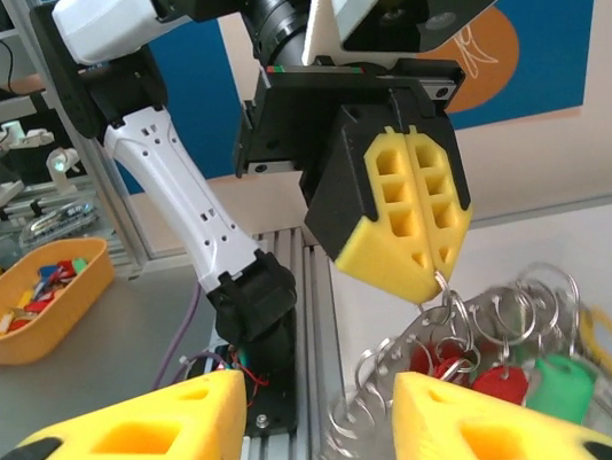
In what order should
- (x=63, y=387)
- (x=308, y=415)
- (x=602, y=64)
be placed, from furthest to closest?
(x=602, y=64) > (x=63, y=387) > (x=308, y=415)

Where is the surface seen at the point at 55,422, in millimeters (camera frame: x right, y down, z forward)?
(-302, 232, 542)

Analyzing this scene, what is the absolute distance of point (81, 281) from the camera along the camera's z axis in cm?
69.9

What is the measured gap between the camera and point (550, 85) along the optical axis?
699mm

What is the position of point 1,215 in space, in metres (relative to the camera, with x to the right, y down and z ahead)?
(-0.774, -0.038, 1.147)

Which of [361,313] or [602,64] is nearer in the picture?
[361,313]

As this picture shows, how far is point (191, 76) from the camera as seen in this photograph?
673mm

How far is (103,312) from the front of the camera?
0.72 meters

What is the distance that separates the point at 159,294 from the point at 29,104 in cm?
39.1

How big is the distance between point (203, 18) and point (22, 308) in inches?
26.64

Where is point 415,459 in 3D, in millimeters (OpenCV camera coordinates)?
(19, 40, 77)

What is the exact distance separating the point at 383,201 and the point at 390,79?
0.06 metres

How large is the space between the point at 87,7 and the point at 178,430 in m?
0.38

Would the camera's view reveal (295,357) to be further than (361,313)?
No

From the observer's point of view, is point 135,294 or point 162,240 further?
point 162,240

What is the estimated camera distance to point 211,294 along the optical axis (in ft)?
1.54

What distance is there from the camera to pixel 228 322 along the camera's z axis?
462 millimetres

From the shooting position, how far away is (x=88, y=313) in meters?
0.72

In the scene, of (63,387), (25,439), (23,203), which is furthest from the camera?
(23,203)

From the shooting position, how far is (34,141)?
3.600ft

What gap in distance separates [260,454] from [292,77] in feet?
1.33

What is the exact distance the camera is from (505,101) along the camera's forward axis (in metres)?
0.71
